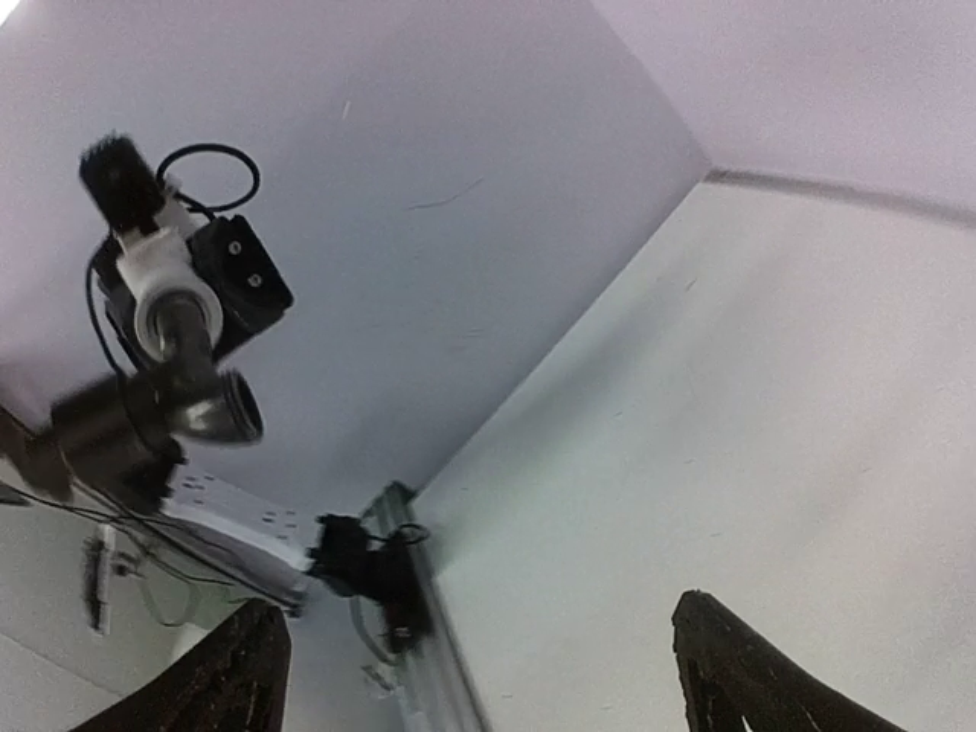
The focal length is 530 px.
To line the gripper up with the white fitting seen at [154, 266], it needs to move 14 cm left.
The gripper's remaining advance to be level with the white fitting seen at [154, 266] is 13 cm.
